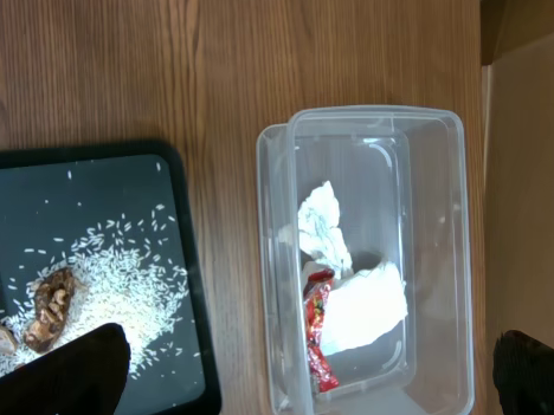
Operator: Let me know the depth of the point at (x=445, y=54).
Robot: 0.489 m, roughly.
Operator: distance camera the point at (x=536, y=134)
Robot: Approximately 0.478 m.
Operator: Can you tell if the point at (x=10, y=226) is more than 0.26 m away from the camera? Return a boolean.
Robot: True
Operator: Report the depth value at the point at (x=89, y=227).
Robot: I'd estimate 0.362 m.
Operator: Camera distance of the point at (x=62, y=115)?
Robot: Roughly 0.356 m.
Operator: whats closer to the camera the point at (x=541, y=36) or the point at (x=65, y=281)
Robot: The point at (x=65, y=281), I think.
